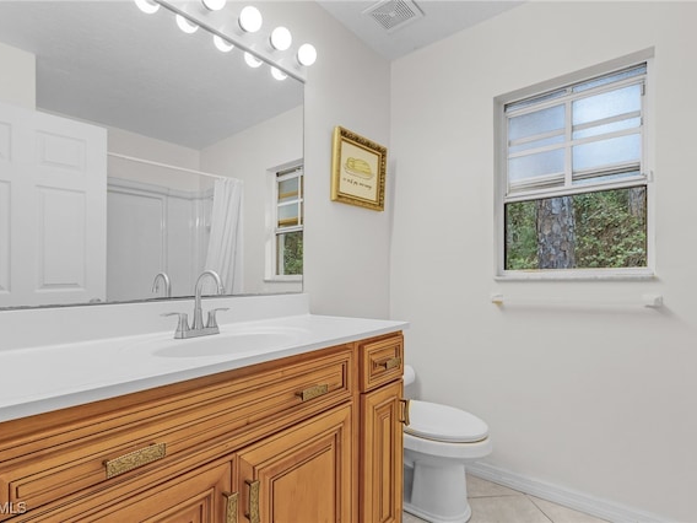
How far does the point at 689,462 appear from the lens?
1613 mm

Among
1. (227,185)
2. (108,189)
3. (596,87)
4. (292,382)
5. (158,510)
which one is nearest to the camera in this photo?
(158,510)

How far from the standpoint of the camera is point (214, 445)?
82cm

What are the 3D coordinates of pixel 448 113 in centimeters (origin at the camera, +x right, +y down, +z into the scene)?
(57, -84, 225)

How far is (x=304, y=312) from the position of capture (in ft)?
6.14

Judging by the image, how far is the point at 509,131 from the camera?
219cm

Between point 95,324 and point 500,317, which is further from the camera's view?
point 500,317

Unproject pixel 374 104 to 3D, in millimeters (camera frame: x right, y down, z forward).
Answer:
(155, -941, 2352)

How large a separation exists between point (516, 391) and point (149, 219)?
1869 millimetres

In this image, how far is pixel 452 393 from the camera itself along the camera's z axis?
2212 mm

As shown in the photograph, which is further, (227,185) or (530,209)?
(530,209)

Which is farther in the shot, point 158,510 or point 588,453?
point 588,453

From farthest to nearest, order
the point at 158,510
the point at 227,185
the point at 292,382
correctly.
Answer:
the point at 227,185 → the point at 292,382 → the point at 158,510

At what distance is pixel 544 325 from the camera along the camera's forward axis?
76.5 inches

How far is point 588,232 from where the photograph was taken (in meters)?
1.94

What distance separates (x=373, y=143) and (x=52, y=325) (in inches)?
69.6

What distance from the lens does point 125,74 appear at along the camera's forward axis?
1.30m

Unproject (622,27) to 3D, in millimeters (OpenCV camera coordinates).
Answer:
(1206, -1031, 1765)

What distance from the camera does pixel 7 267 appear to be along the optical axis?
1015 millimetres

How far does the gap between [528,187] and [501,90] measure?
0.53m

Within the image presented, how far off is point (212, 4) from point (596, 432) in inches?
95.3

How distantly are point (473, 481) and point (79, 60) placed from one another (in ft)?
8.13

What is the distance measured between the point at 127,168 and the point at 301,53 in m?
1.02
